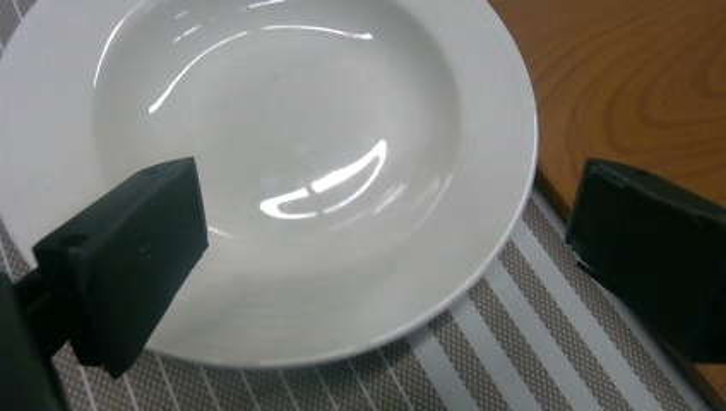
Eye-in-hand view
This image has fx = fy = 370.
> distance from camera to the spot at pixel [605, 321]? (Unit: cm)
Roughly 16.5 cm.
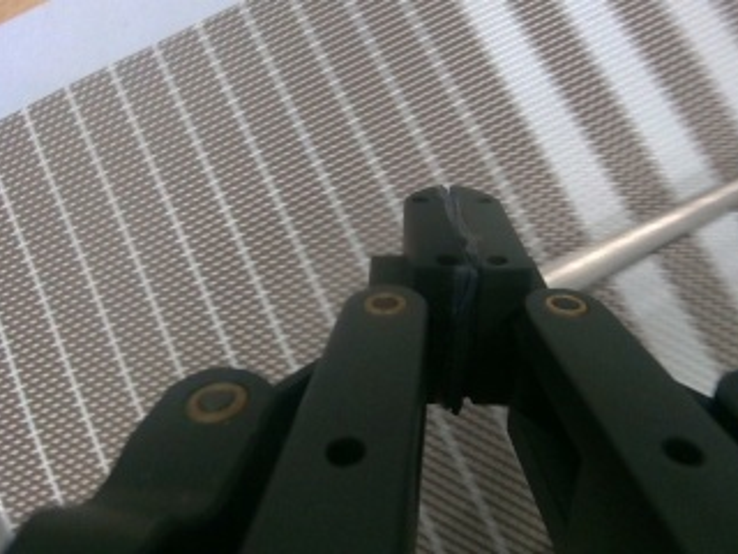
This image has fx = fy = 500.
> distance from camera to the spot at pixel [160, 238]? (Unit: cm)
Roughly 12.3 cm.
